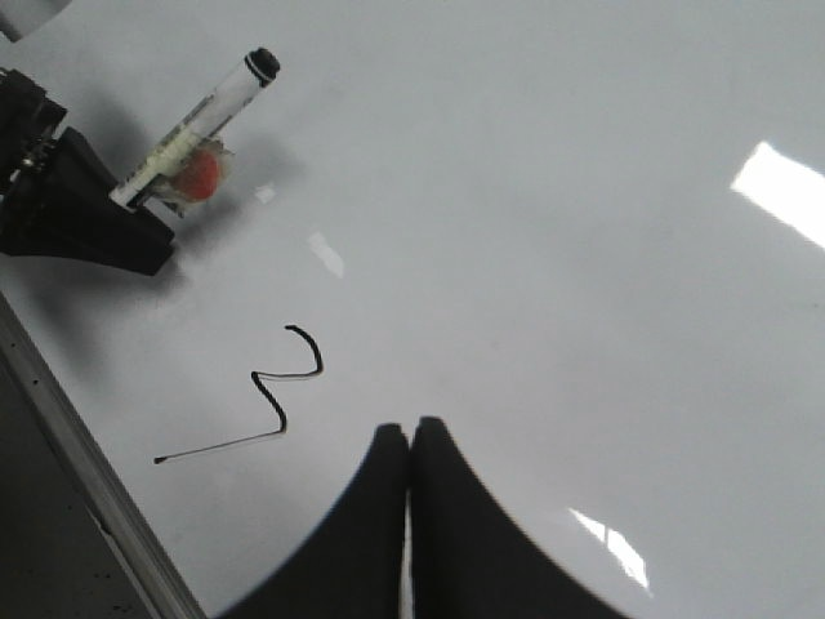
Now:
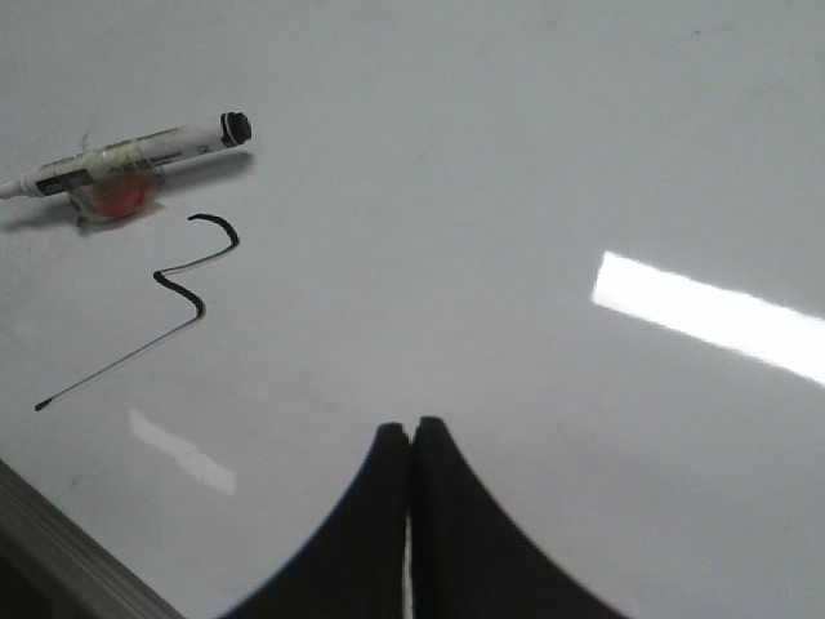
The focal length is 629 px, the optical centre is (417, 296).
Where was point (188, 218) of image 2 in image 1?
[285, 327]
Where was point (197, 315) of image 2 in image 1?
[281, 429]
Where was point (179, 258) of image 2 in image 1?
[273, 367]
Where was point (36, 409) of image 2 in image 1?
[155, 462]
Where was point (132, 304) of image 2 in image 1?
[232, 396]
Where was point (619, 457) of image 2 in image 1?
out of view
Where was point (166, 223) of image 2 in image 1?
[267, 323]
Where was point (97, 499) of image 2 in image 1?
[194, 558]
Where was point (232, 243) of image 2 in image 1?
[317, 368]
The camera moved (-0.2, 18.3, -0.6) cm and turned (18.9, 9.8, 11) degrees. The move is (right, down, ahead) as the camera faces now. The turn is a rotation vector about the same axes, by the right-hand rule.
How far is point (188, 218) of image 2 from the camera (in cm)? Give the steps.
Match in image 1: (285, 327)
Lens distortion: small
With the camera's turn undone = (285, 327) rotated by (-18.9, -9.8, -11) degrees = (182, 595)
Parallax in y = 595 − 218 = 377 px
Pixels from centre = 595 − 296 = 299 px
Depth = (focal length × move down − pixels from centre × move ahead) / parallax = (629 × 18.3 − 299 × (-0.6)) / 377 = (11510.7 − (-179.4)) / 377 = 11690.1 / 377 = 31.0 cm
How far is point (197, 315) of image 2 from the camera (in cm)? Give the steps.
Match in image 1: (281, 429)
Lens distortion: small
With the camera's turn undone = (281, 429) rotated by (-18.9, -9.8, -11) degrees = (189, 728)
Parallax in y = 728 − 315 = 413 px
Pixels from centre = 728 − 296 = 432 px
Depth = (focal length × move down − pixels from centre × move ahead) / parallax = (629 × 18.3 − 432 × (-0.6)) / 413 = (11510.7 − (-259.2)) / 413 = 11769.9 / 413 = 28.5 cm
